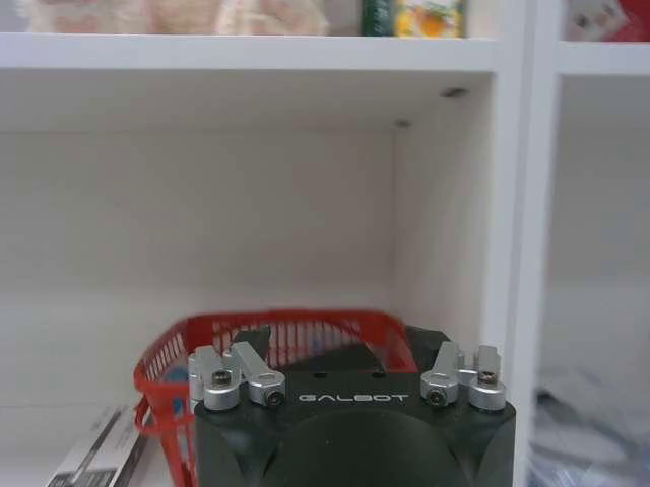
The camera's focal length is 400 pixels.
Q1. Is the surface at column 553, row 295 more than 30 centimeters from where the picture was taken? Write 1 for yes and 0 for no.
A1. 1

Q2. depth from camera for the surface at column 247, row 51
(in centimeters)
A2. 22.4 centimeters

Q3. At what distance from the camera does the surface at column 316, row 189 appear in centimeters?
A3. 48.6 centimeters

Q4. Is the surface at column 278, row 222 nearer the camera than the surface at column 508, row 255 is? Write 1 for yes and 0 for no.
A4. 0

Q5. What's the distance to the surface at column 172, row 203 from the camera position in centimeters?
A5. 47.2 centimeters

